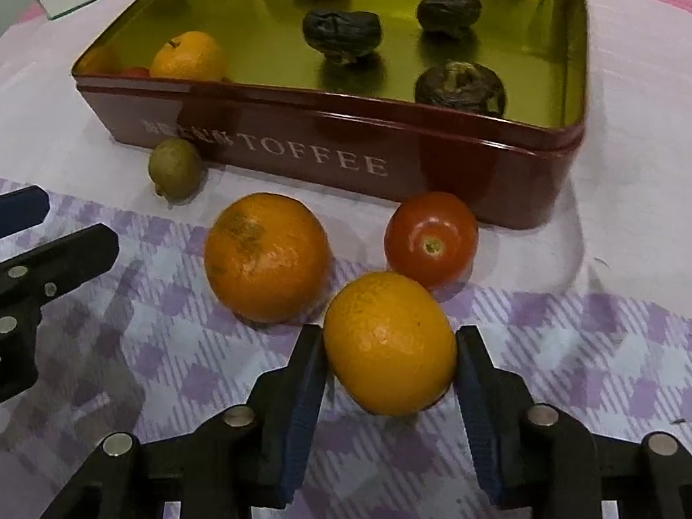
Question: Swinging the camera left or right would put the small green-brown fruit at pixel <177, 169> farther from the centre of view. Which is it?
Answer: right

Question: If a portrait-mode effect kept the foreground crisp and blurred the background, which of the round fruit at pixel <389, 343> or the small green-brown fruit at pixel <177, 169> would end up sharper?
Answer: the round fruit

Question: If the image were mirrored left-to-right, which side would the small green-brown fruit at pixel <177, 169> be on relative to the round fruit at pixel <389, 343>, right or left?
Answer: right

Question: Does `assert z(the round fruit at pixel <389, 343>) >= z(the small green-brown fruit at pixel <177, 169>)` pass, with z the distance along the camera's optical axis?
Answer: no

